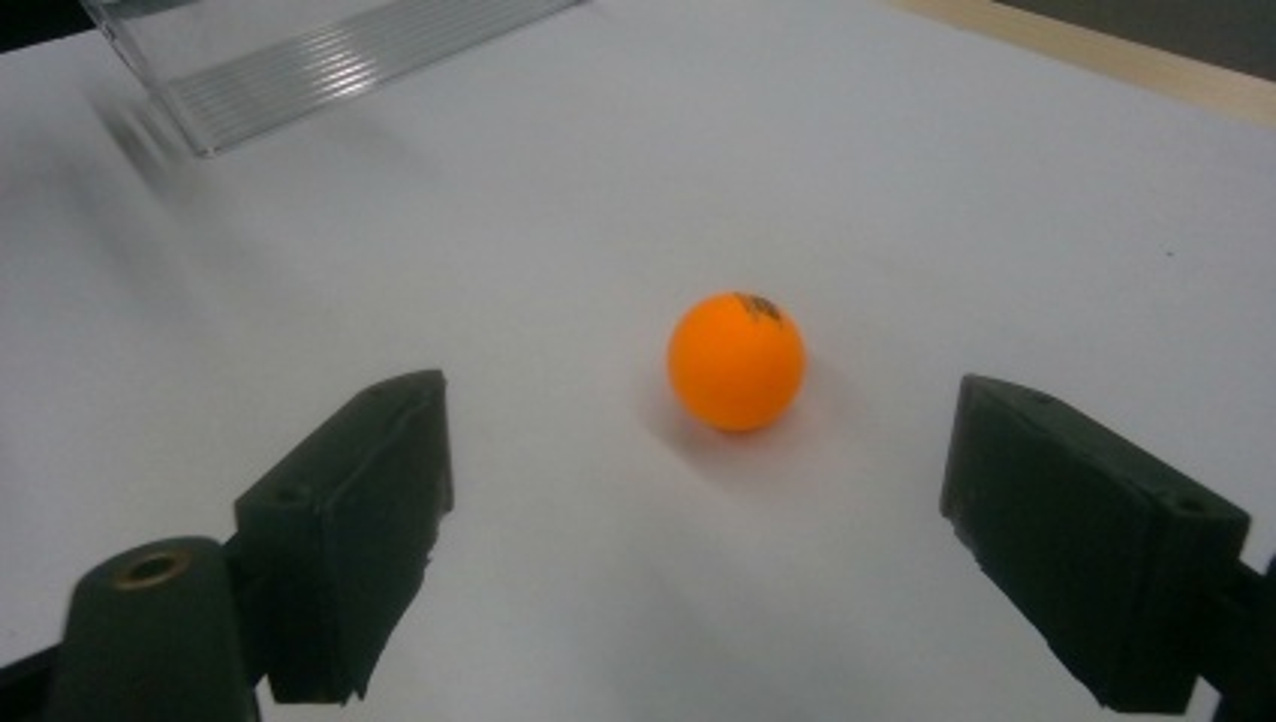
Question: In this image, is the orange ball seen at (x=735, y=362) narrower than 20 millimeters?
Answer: No.

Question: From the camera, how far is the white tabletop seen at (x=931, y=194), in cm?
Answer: About 27.2 centimeters.

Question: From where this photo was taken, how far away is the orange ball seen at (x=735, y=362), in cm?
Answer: About 17.6 centimeters.

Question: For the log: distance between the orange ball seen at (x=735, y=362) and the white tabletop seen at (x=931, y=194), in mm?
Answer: About 154 millimeters.

